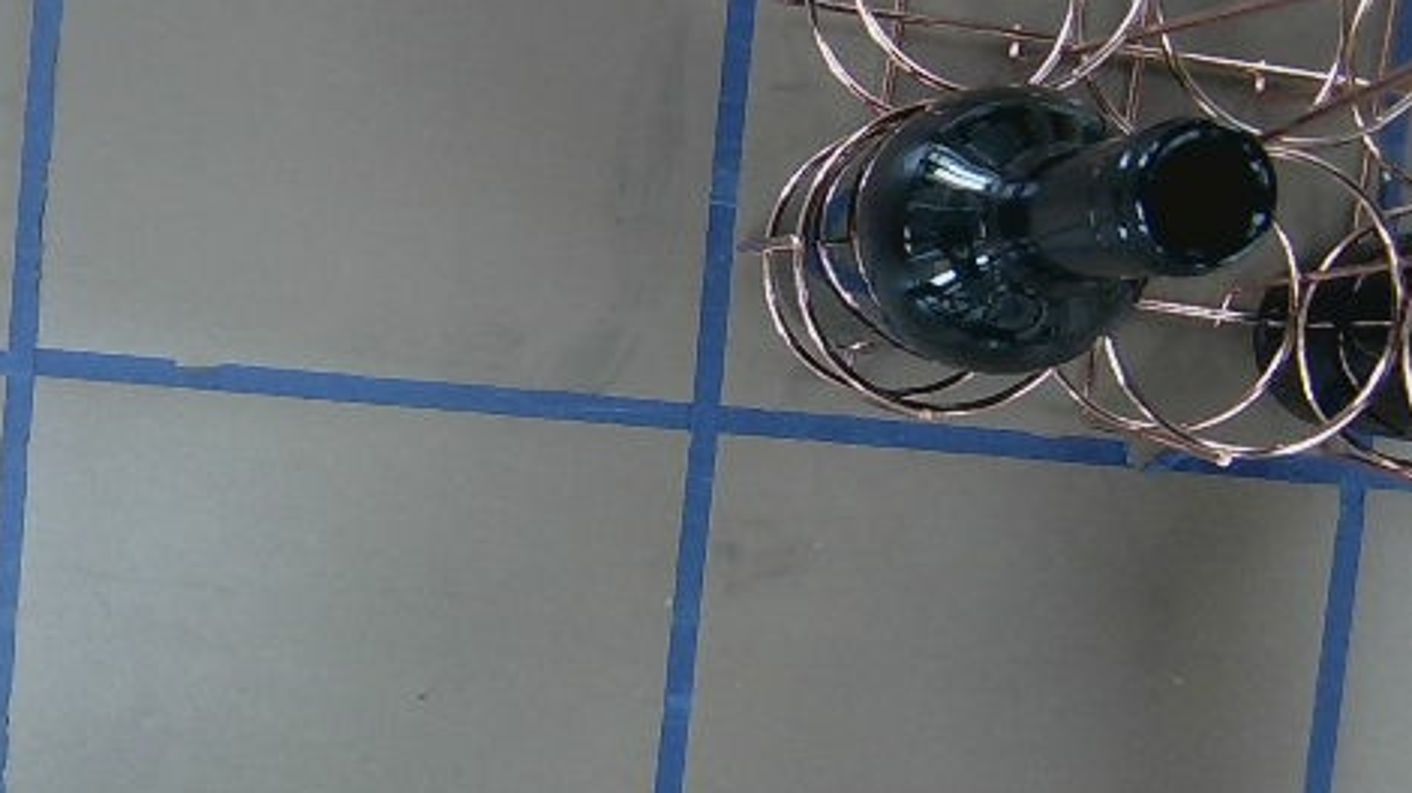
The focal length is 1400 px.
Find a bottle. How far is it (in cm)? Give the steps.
Location: (998, 232)
Edge pixels: (971, 94), (1113, 323)
Apparent span = √((1113 - 971)² + (323 - 94)²) = 269 px
Actual span ≈ 6.5 cm
Distance from the camera = focal length × actual span / apparent span = 1400 × 6.5 / 269 = 33.8 cm
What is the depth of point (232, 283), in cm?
49.8
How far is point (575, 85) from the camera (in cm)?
49.5
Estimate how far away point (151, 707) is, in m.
0.51
